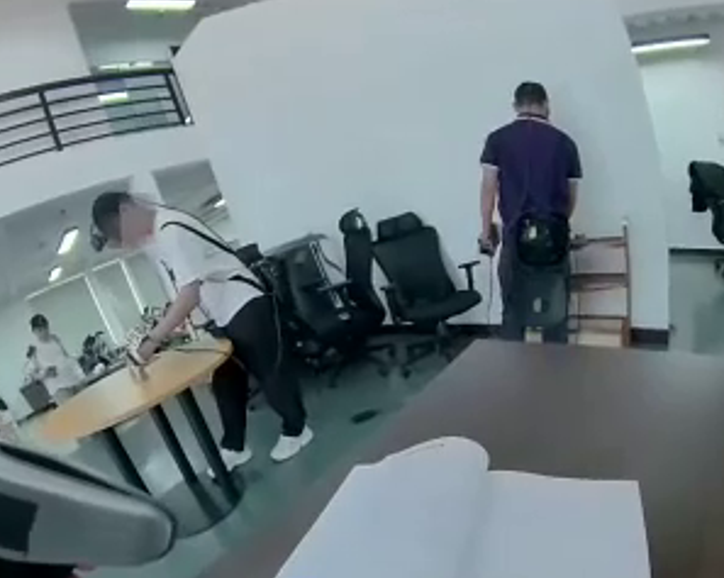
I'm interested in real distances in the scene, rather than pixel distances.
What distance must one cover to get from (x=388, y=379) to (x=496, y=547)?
2.370m

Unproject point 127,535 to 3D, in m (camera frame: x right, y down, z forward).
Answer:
(-0.083, 0.085, 0.094)

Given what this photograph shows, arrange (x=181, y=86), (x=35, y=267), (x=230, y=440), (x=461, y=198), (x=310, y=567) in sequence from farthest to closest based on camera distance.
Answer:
(x=181, y=86) → (x=35, y=267) → (x=461, y=198) → (x=230, y=440) → (x=310, y=567)

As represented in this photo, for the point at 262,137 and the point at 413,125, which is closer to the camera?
the point at 413,125

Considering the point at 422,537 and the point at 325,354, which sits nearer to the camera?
the point at 422,537

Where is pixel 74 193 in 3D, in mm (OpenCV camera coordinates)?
(-2903, -1209, 3287)

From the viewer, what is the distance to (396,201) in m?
3.095

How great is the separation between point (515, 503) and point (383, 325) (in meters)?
2.780

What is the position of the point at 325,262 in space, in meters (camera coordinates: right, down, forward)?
(-0.318, -0.242, 3.362)

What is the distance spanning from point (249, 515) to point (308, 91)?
331.7cm

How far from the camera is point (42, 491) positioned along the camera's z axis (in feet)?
0.265

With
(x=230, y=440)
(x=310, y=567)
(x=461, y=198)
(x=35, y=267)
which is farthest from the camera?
(x=35, y=267)

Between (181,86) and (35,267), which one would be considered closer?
(35,267)

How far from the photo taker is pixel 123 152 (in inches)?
146.13

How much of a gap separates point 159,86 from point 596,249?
4935 mm

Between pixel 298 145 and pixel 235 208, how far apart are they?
1.134 m

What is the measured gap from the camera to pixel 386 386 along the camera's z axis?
2524 mm

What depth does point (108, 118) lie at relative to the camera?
12.199ft

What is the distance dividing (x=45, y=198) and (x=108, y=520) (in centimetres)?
436.3

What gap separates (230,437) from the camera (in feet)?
6.338

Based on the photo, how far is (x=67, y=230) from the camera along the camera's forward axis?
3.678 m

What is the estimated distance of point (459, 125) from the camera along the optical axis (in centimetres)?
266.9

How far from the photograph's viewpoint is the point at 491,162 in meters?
2.007
